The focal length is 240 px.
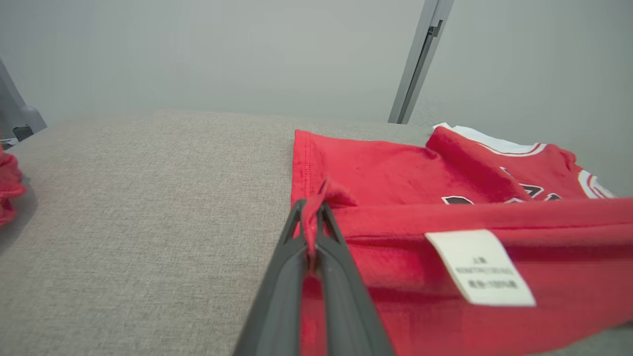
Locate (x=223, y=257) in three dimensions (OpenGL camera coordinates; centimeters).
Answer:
(-6.1, -5.8, -16.4)

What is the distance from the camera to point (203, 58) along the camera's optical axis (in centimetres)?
53.0

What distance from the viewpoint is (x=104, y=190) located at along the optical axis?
0.667 ft

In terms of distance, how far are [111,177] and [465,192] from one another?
32.8 centimetres

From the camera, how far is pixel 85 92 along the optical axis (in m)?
0.556

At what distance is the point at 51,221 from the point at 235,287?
156mm

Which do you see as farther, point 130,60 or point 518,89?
point 518,89

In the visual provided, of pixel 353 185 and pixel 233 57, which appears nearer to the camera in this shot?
pixel 353 185

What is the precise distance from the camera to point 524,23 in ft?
1.744

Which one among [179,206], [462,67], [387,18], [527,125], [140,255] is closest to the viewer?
[140,255]

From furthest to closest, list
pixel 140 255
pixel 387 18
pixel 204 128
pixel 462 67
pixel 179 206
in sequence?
pixel 462 67, pixel 387 18, pixel 204 128, pixel 179 206, pixel 140 255

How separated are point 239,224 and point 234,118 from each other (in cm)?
21.1

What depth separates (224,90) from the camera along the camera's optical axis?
1.892 ft

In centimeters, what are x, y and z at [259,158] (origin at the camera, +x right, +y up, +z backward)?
(-5.8, 1.4, -25.7)

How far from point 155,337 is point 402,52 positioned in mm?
631

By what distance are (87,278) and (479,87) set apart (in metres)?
0.797

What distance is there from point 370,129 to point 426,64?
14.02 inches

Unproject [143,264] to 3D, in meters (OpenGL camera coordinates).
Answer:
(-0.111, -0.060, -0.155)

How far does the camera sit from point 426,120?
679 mm

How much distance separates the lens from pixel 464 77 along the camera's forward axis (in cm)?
60.7

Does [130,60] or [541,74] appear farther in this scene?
[541,74]

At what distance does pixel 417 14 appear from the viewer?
510 mm

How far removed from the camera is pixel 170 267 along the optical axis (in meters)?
0.155
